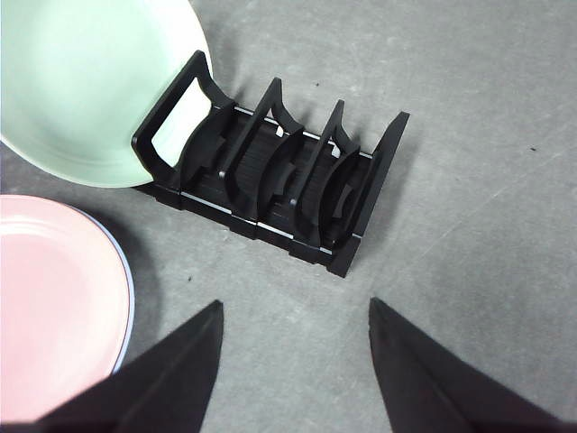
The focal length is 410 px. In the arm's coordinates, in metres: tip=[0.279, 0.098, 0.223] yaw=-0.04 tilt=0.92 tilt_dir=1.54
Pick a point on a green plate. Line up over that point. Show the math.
Green plate: at (88, 65)
Going straight down, the gripper lands at: (299, 400)
Error right in the image ~ -0.165 m
Error up in the image ~ 0.230 m
Image right, in the arm's axes = (cos(yaw), sin(yaw)) = (cos(-0.04), sin(-0.04)) = (0.999, -0.040)
Image up, in the arm's axes = (-sin(yaw), cos(yaw)) = (0.040, 0.999)
Move = error right * image right + error up * image up = -0.165 * (0.999, -0.040) + 0.230 * (0.040, 0.999) = (-0.156, 0.236) m
Target = tip + move = (0.279, 0.098) + (-0.156, 0.236) = (0.123, 0.334) m
Distance to move = sqrt((-0.156)**2 + 0.236**2) = 0.283 m
Lined up already (within 0.02 m)? 0.283 >= 0.02, so no
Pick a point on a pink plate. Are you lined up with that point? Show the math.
Pink plate: at (63, 277)
Going straight down, the gripper lands at: (299, 400)
Error right in the image ~ -0.181 m
Error up in the image ~ 0.084 m
Image right, in the arm's axes = (cos(yaw), sin(yaw)) = (cos(-0.04), sin(-0.04)) = (0.999, -0.040)
Image up, in the arm's axes = (-sin(yaw), cos(yaw)) = (0.040, 0.999)
Move = error right * image right + error up * image up = -0.181 * (0.999, -0.040) + 0.084 * (0.040, 0.999) = (-0.177, 0.091) m
Target = tip + move = (0.279, 0.098) + (-0.177, 0.091) = (0.102, 0.189) m
Distance to move = sqrt((-0.177)**2 + 0.091**2) = 0.199 m
Lined up (within 0.02 m)? 0.199 >= 0.02, so no
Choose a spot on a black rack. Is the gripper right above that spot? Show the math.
Black rack: at (297, 189)
Going straight down, the gripper lands at: (299, 400)
Error right in the image ~ -0.001 m
Error up in the image ~ 0.125 m
Image right, in the arm's axes = (cos(yaw), sin(yaw)) = (cos(-0.04), sin(-0.04)) = (0.999, -0.040)
Image up, in the arm's axes = (-sin(yaw), cos(yaw)) = (0.040, 0.999)
Move = error right * image right + error up * image up = -0.001 * (0.999, -0.040) + 0.125 * (0.040, 0.999) = (0.004, 0.125) m
Target = tip + move = (0.279, 0.098) + (0.004, 0.125) = (0.283, 0.223) m
Distance to move = sqrt(0.004**2 + 0.125**2) = 0.125 m
Lined up (within 0.02 m)? 0.125 >= 0.02, so no
